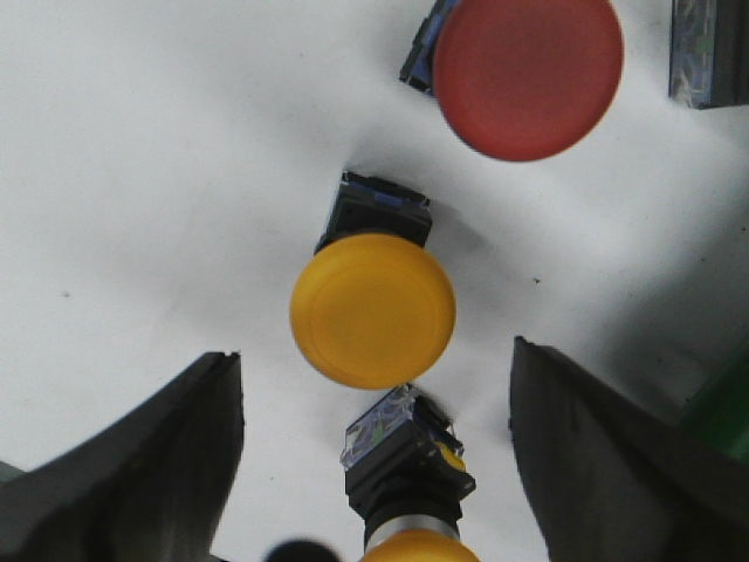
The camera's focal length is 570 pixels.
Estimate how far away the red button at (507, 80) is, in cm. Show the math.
True span ≈ 3.8 cm
Edges: (434, 80), (619, 80)
Span in the image = 619 − 434 = 185 px
Distance = focal length × true span / span in the image = 570 × 3.8 / 185 = 11.7 cm
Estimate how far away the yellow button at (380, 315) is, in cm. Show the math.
True span ≈ 3.7 cm
Edges: (300, 275), (444, 347)
Span in the image = √((444 − 300)² + (347 − 275)²) = 161 px
Distance = focal length × true span / span in the image = 570 × 3.7 / 161 = 13.1 cm
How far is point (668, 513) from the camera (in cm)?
6.6
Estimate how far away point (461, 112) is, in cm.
11.8
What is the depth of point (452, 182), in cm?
19.8
